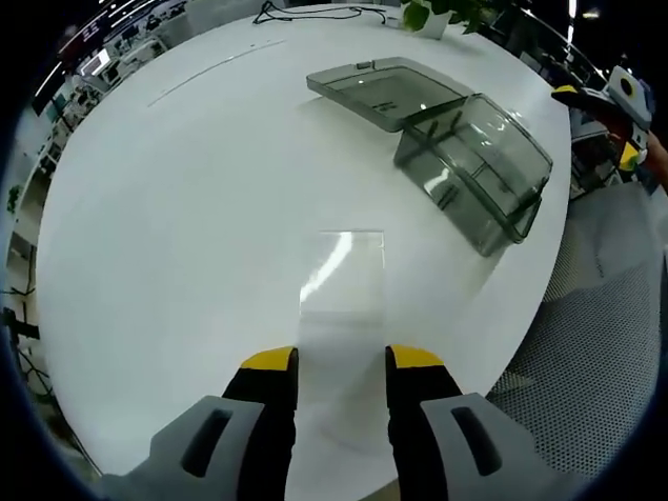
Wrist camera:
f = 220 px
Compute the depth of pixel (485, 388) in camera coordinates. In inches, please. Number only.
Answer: 4.5
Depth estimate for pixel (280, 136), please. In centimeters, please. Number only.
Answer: 17.8
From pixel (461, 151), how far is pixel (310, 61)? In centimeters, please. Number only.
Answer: 25.0
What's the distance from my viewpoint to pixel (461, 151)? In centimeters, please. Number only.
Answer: 18.4
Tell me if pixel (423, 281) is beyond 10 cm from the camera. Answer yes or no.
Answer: yes
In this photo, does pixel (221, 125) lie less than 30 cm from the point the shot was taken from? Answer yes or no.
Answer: yes
